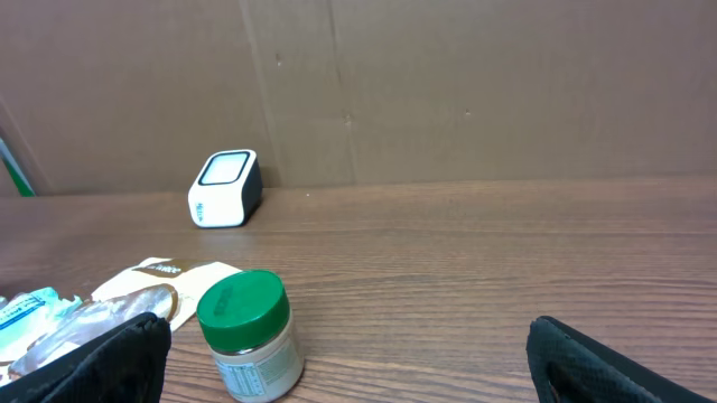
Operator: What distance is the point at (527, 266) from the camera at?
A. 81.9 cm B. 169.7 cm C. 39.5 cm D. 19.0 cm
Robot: C.
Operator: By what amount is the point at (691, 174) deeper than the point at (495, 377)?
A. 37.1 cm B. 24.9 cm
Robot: B.
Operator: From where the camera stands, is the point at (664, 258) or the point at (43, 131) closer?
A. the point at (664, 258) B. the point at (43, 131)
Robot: A.
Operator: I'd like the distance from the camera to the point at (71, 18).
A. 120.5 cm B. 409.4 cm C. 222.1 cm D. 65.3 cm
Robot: D.
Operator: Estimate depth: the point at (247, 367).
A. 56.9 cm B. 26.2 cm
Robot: B.
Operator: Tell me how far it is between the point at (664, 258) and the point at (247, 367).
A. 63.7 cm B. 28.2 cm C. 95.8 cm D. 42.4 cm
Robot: D.
